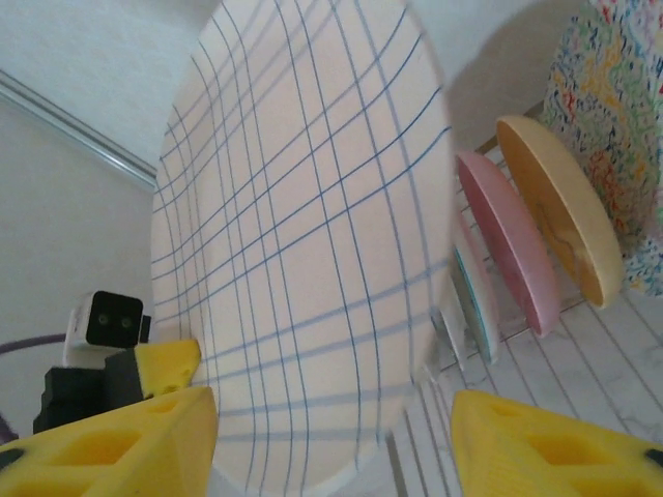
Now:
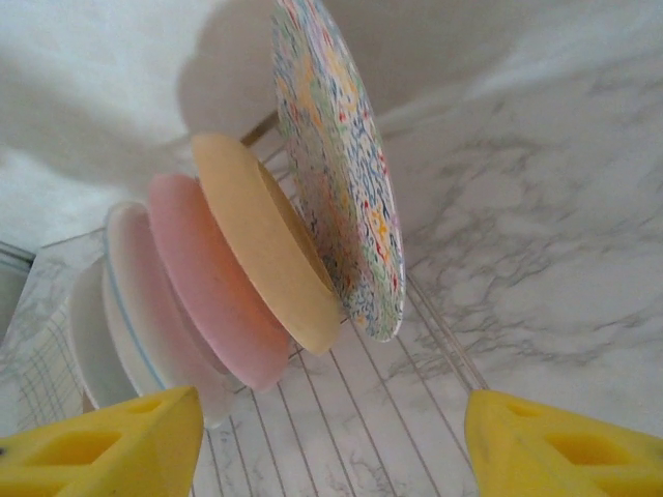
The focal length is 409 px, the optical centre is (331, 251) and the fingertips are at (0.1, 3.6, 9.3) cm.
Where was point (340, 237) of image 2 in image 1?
[614, 209]
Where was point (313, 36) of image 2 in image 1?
[636, 24]
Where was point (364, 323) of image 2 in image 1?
[641, 287]
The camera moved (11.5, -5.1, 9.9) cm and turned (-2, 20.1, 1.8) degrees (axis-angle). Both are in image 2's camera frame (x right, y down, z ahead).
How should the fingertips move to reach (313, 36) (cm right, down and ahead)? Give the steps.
Match in image 1: (636, 24)
Lens distortion: small
Corrected for the turn = (636, 24) rotated by (2, -20.1, -1.8) degrees = (450, 38)
Parallax in x = 450 - 313 = 137 px
Pixels from centre = 450 - 331 = 119 px
Depth = (focal length * move right - pixels from centre * move ahead) / parallax = (409 * 11.5 - 119 * 9.9) / 137 = (4703.5 - 1178.1) / 137 = 3525.4 / 137 = 25.7 cm
Right of the camera ≈ -1.1 cm
Down from the camera ≈ -13.7 cm
From the fingertips = (right, down, depth) - fingertips = (-1.1, -13.7, 25.7) - (0.1, 3.6, 9.3) = (-1.2, -17.3, 16.4) cm
Would closing now pinch that exact spot? no
